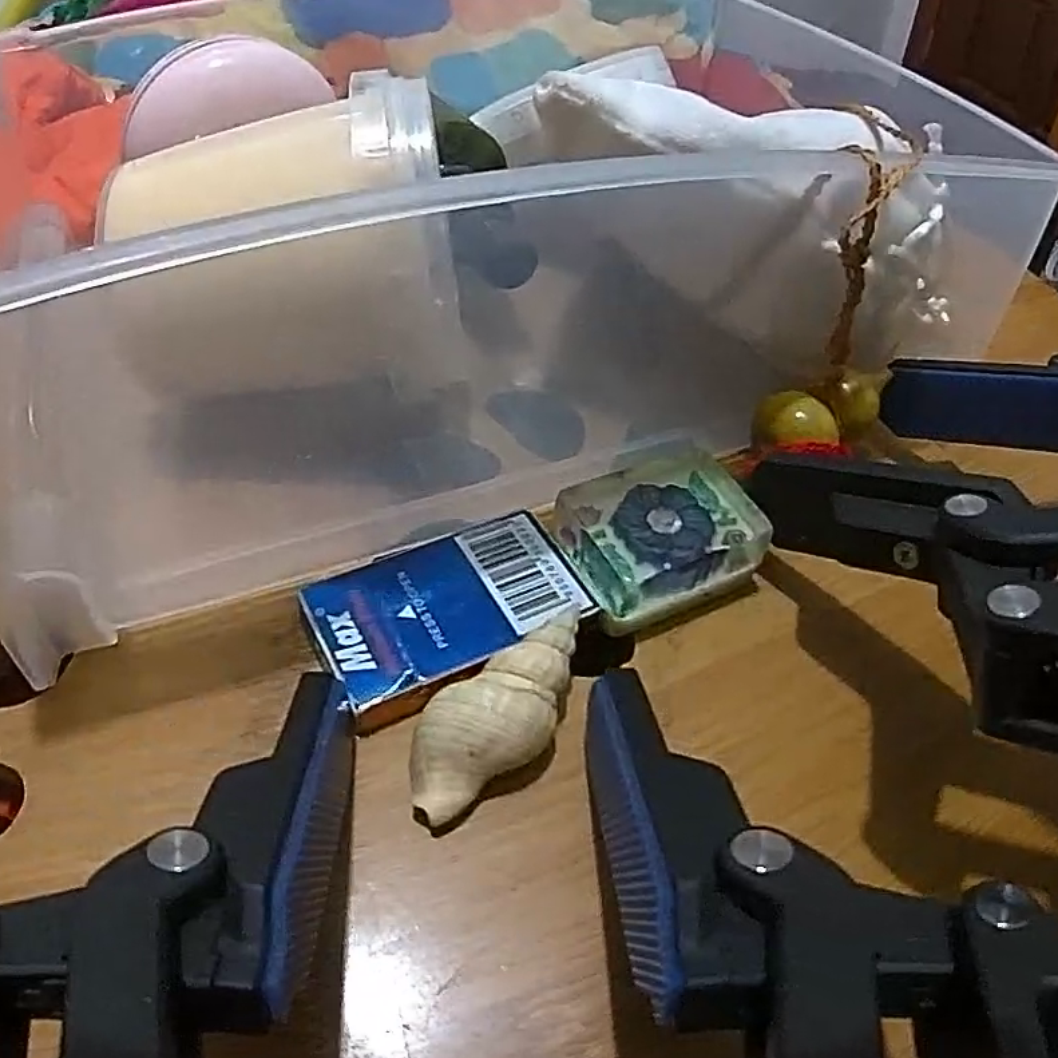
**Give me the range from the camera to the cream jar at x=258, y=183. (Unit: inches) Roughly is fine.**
5 inches

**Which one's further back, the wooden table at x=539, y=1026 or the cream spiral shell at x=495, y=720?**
the cream spiral shell

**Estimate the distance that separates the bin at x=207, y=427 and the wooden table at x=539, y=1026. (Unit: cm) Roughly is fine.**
10 centimeters

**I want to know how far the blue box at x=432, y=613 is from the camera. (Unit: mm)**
137 millimeters

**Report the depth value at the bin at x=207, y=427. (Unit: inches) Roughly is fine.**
4 inches

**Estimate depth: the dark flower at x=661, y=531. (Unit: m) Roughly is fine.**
0.15 meters

